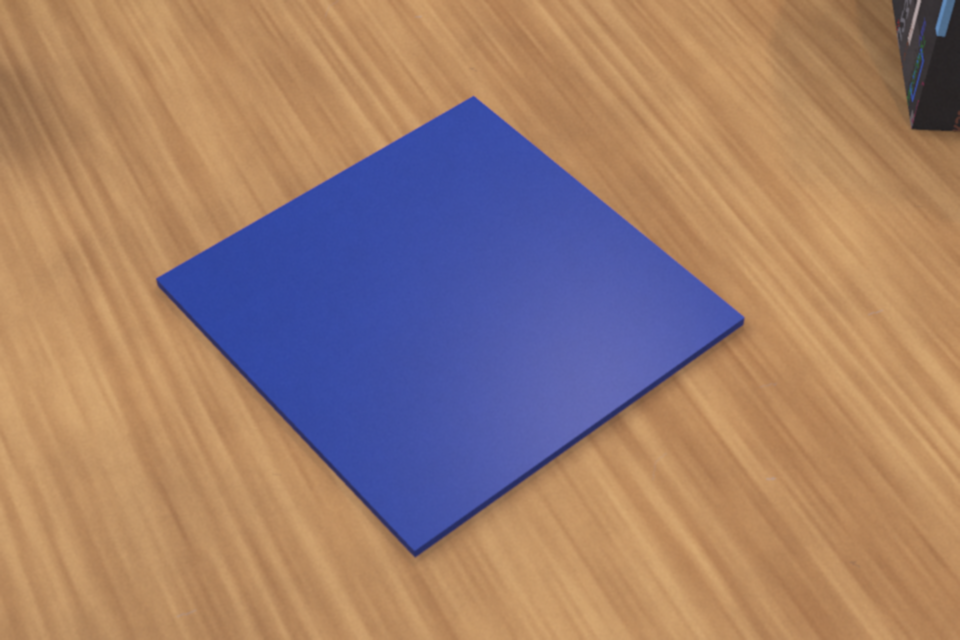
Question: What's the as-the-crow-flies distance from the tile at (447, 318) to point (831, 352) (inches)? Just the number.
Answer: 3.8

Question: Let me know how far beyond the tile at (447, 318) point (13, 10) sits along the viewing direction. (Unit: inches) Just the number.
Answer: 3.1

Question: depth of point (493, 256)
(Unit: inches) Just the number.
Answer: 17.0

